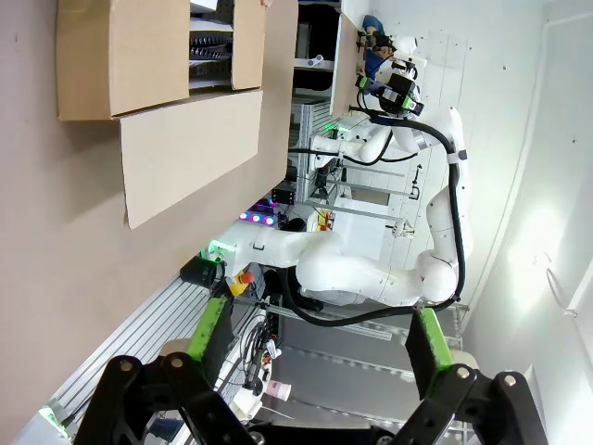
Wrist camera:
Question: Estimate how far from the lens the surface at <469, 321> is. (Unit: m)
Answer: Somewhere near 3.669 m.

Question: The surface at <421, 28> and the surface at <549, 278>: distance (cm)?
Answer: Around 258.2 cm, point to point.

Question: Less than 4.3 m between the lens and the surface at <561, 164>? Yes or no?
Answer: Yes.

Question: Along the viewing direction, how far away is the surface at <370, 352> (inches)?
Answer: It's 123.9 in away.

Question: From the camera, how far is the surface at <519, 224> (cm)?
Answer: Around 292.7 cm.

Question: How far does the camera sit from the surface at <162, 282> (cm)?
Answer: Approximately 58.0 cm.

